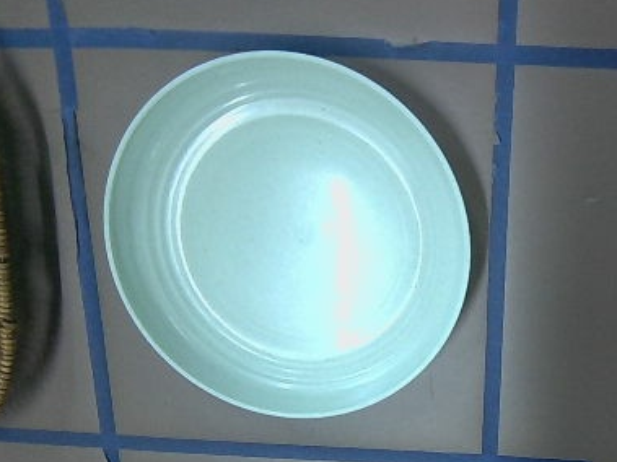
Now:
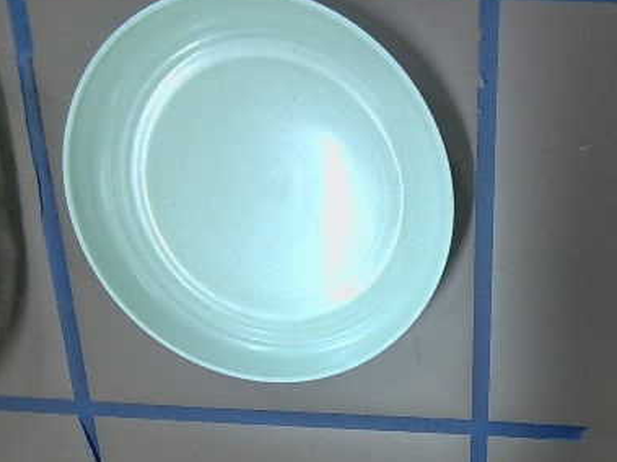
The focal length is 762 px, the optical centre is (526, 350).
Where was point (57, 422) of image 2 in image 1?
[83, 455]
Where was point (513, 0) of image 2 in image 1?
[527, 66]
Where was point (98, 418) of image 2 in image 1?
[123, 452]
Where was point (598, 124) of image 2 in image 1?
[604, 179]
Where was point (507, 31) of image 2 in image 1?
[521, 94]
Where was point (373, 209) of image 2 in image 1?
[393, 255]
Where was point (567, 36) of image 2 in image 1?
[576, 99]
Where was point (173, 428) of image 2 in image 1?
[195, 461]
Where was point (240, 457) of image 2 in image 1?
out of view
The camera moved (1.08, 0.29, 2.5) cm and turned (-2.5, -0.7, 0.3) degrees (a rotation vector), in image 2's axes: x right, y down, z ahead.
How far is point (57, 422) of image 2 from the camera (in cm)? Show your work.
Same point in image 1: (83, 455)
Lens distortion: small
With the camera's turn undone = (83, 455) rotated by (2.5, 0.7, -0.3) degrees = (98, 423)
Parallax in x = 98 − 57 = 41 px
Pixels from centre = 98 − 526 = -428 px
Depth = (focal length × move right − pixels from centre × move ahead) ÷ parallax = (762 × 1.08 − (-428) × 2.5) ÷ 41 = (822.96 − (-1070)) ÷ 41 = 1892.96 ÷ 41 = 46.2 cm
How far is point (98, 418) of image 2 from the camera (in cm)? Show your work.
Same point in image 1: (123, 452)
Lens distortion: small
With the camera's turn undone = (123, 452) rotated by (2.5, 0.7, -0.3) degrees = (137, 420)
Parallax in x = 137 − 98 = 39 px
Pixels from centre = 137 − 526 = -389 px
Depth = (focal length × move right − pixels from centre × move ahead) ÷ parallax = (762 × 1.08 − (-389) × 2.5) ÷ 39 = (822.96 − (-972.5)) ÷ 39 = 1795.46 ÷ 39 = 46.0 cm
